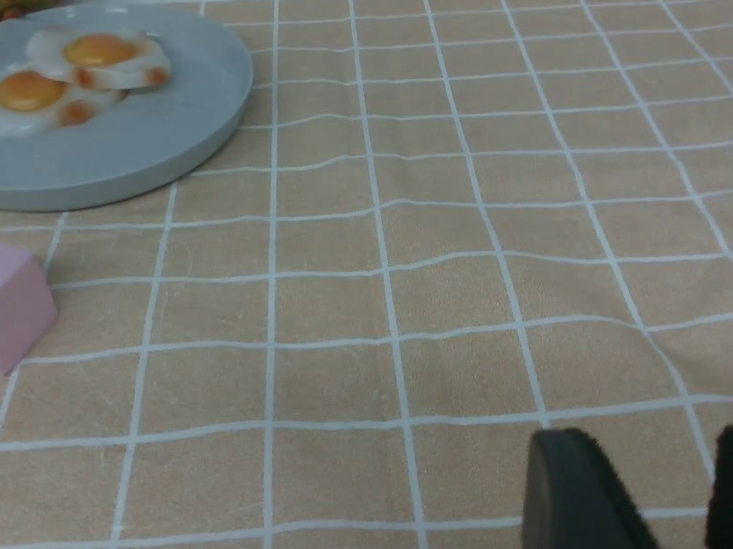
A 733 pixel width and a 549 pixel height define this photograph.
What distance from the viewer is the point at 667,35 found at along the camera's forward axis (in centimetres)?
49.0

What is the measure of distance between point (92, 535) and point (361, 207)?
7.27 inches

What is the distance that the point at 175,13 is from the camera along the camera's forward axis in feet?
1.578

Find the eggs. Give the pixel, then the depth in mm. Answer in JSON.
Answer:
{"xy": [59, 77], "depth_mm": 435}

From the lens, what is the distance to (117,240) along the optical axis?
35.5cm

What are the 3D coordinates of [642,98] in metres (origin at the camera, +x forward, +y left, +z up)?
(0.441, -0.145, 0.093)

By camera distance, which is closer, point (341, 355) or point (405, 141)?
point (341, 355)

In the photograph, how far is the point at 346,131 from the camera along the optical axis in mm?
419

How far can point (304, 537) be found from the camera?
251 millimetres

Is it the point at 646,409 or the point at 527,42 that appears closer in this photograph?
the point at 646,409

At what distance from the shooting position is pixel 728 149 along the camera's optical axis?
40.3 centimetres

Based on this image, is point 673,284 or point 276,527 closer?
point 276,527

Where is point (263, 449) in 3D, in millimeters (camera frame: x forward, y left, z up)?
(274, 35, -60)

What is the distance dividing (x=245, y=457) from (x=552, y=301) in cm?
13.5

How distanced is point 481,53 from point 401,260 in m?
0.190

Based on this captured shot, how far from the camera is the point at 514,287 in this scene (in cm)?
32.9

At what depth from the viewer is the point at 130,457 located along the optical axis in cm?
27.2

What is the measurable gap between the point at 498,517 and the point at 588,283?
116 millimetres
